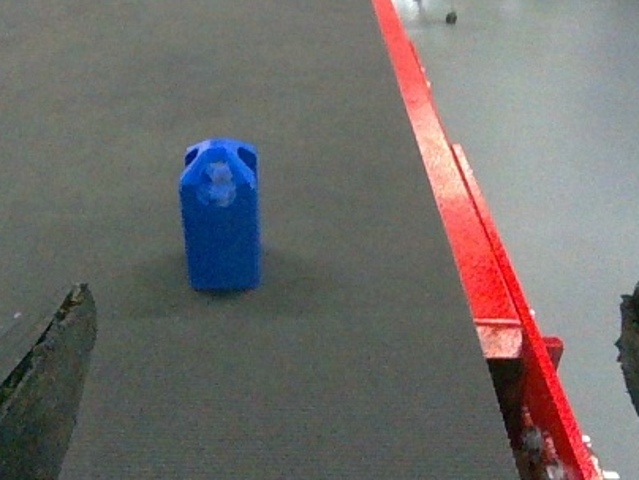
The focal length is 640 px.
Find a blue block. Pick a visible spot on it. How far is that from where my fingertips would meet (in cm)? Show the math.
Where the fingertips would meet: at (348, 291), depth: about 10.1 cm
Blue block: at (220, 206), depth: about 37.8 cm
Ahead = object depth - fingertip depth = 37.8 - 10.1 = 27.7 cm
Right of the fingertips: about -5.1 cm
Down from the fingertips: about 1.2 cm
Straight-line distance = sqrt(ahead^2 + right^2 + down^2) = sqrt(27.7^2 + (-5.1)^2 + 1.2^2) = 28.2 cm
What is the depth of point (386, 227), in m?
0.47
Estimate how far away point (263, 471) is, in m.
0.31
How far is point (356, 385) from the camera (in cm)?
34.7
